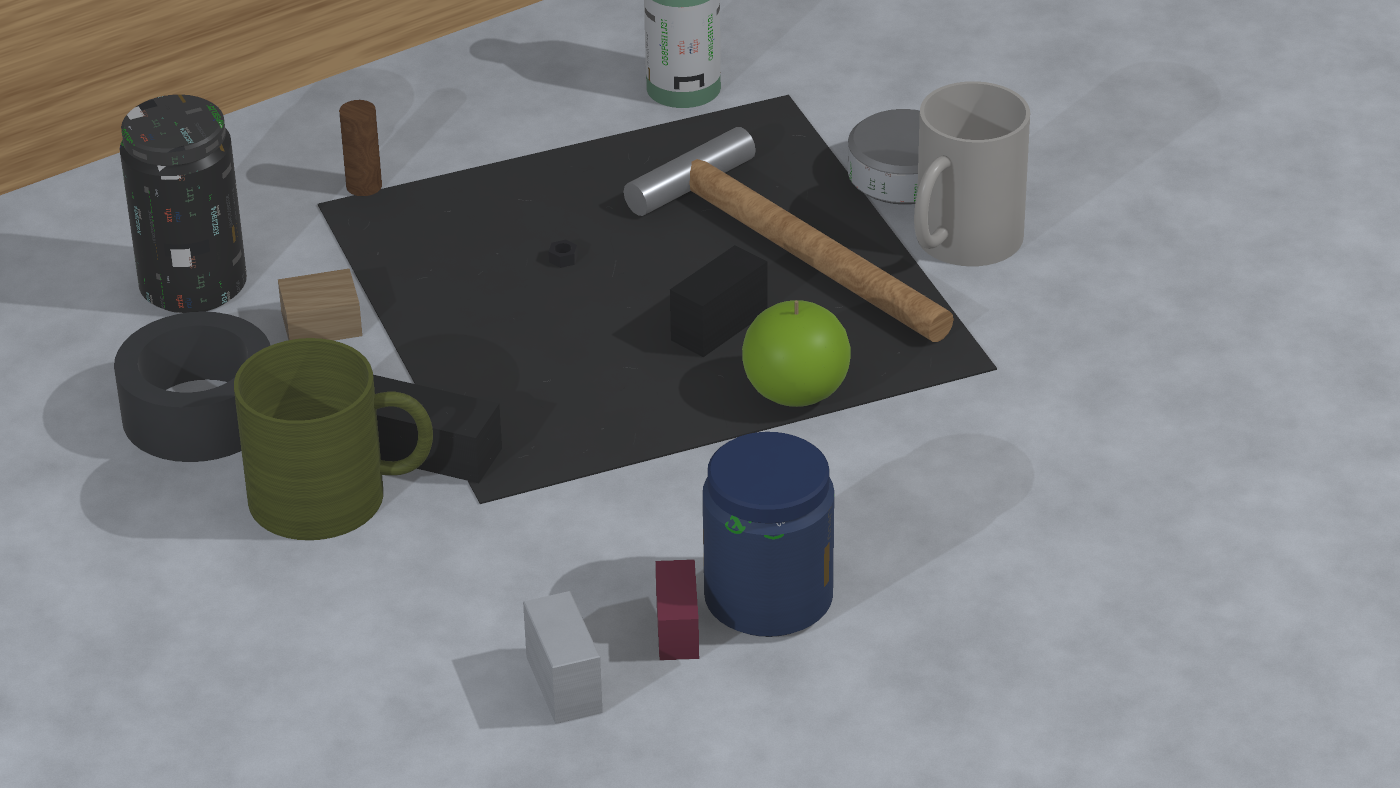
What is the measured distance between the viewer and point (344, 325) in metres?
2.510

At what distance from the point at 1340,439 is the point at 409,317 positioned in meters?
0.667

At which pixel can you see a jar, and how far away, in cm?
[768, 534], 219.9 cm

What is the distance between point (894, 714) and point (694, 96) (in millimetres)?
703

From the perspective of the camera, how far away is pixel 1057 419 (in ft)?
7.981

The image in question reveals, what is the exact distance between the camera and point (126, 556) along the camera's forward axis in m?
2.332

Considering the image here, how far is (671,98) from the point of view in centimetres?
274.2

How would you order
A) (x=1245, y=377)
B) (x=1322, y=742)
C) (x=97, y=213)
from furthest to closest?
1. (x=97, y=213)
2. (x=1245, y=377)
3. (x=1322, y=742)

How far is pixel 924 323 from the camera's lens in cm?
248.8

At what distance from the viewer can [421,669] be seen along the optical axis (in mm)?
2241

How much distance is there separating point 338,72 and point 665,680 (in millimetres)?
816

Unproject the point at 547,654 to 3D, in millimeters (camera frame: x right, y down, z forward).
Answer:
(-95, 162, 2178)

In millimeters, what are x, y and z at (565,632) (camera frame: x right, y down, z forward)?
(-84, 149, 2194)

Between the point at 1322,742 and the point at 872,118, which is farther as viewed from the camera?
the point at 872,118

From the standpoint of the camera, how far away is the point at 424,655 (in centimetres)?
225.1

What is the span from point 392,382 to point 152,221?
0.742ft

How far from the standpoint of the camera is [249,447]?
2.315m

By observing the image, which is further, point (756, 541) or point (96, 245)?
point (96, 245)
